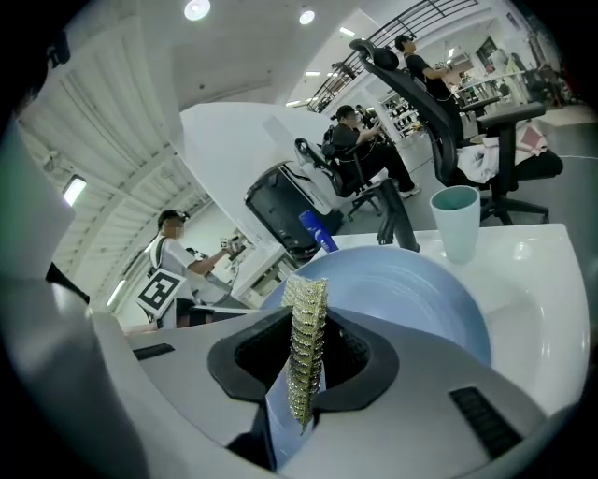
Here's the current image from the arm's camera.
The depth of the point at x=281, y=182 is 53.8 inches.
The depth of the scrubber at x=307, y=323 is 2.9 inches.
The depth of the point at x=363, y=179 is 53.1 inches.
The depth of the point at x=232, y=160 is 65.9 inches.
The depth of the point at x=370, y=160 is 48.7 inches.
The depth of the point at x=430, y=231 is 10.5 inches.
